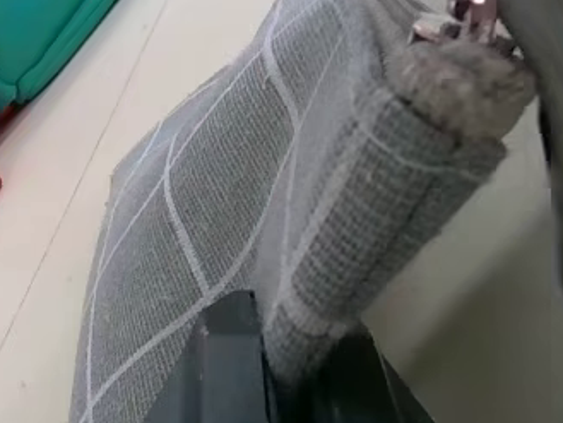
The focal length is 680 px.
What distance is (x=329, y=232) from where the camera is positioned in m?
0.063

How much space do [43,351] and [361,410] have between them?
21.3 cm

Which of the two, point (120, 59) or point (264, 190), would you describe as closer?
point (264, 190)

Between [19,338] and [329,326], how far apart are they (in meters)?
0.241

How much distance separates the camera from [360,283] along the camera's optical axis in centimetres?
6.4

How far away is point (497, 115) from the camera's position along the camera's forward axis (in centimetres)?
6.0

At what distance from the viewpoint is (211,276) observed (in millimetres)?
114

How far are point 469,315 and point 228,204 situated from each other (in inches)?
1.85

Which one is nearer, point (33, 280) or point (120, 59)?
point (33, 280)

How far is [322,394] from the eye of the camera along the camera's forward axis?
0.065 m

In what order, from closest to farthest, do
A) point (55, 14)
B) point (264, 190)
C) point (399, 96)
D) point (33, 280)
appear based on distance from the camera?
point (399, 96) < point (264, 190) < point (33, 280) < point (55, 14)

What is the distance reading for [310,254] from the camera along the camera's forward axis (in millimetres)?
64

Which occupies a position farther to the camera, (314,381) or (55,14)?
(55,14)

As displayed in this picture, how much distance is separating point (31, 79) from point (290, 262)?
534 millimetres

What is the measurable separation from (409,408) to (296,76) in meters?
0.065

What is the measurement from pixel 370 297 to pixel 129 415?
6.3cm

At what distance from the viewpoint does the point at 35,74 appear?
0.547 metres

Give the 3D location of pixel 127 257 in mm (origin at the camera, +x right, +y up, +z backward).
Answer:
(-32, -10, -137)

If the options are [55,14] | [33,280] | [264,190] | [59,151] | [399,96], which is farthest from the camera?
[55,14]

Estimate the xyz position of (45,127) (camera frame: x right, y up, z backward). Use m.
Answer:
(-0.175, 0.062, -0.493)

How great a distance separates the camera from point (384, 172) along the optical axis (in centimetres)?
6.1

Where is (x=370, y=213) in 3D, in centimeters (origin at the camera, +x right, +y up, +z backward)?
(0.8, 0.0, -6.2)

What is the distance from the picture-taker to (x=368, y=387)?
0.066 metres
